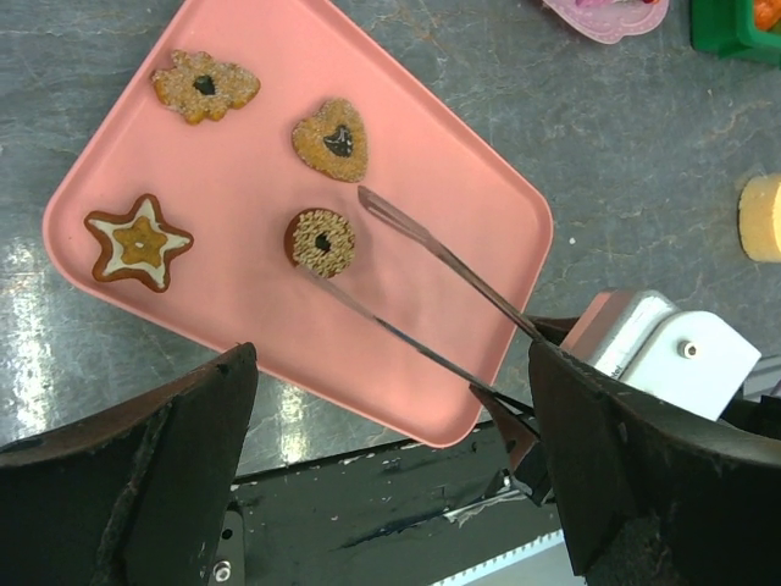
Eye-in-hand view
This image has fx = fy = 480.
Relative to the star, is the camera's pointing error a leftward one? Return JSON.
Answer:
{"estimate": "no"}
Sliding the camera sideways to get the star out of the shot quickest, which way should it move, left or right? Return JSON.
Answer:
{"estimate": "right"}
